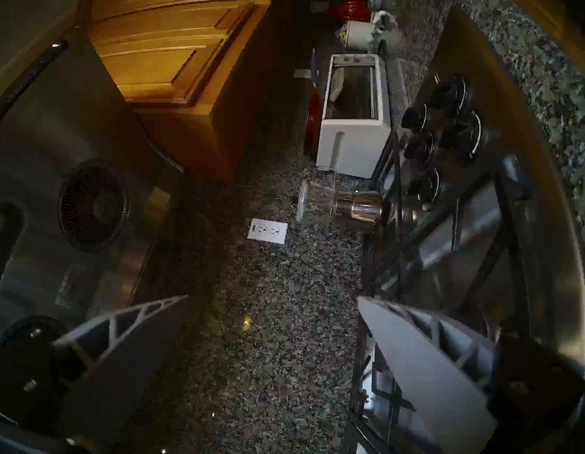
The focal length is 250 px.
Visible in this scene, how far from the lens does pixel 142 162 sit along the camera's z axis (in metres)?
0.66

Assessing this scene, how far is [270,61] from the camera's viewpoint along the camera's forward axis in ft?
3.42

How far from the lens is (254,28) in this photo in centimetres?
80.2

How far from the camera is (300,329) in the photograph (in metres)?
0.63

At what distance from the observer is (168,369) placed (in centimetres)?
57.3

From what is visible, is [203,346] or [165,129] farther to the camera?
[165,129]

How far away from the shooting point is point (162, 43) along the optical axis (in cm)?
73.8

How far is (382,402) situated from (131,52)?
3.848 feet

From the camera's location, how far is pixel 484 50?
0.24m

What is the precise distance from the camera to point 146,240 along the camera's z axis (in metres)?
0.67

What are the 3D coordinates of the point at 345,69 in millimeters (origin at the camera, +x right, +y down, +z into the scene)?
(175, -513, 785)

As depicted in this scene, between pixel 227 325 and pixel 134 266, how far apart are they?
30.0cm

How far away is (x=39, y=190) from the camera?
1.226 ft

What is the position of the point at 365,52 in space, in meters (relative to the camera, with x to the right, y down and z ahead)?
(0.368, -0.856, 1.161)

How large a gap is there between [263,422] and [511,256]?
0.61m

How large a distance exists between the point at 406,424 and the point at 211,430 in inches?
18.75

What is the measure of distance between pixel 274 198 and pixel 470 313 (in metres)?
0.66

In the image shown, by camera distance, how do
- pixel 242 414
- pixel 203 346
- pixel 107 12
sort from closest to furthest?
pixel 242 414 → pixel 203 346 → pixel 107 12

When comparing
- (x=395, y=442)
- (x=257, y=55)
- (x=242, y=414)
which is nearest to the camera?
(x=395, y=442)

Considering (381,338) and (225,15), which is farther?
(225,15)

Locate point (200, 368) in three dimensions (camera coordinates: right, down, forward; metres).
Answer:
(-0.225, 0.353, 0.578)

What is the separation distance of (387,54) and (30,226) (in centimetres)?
111.7

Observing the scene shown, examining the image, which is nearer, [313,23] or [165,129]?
[165,129]
